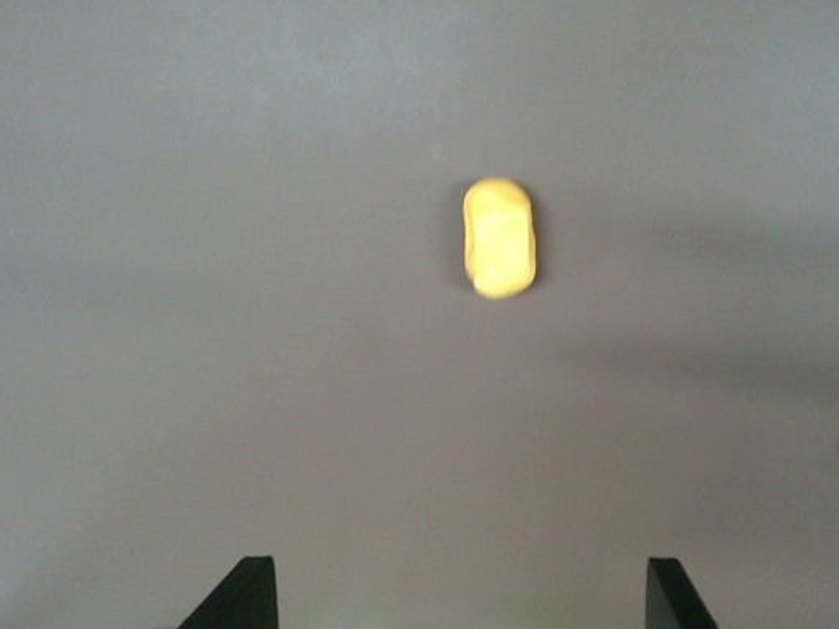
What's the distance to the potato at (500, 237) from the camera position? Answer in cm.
Close to 48.5 centimeters.
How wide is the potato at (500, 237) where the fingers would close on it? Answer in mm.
I'd estimate 56 millimeters.
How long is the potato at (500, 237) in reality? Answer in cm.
About 9.5 centimeters, I think.
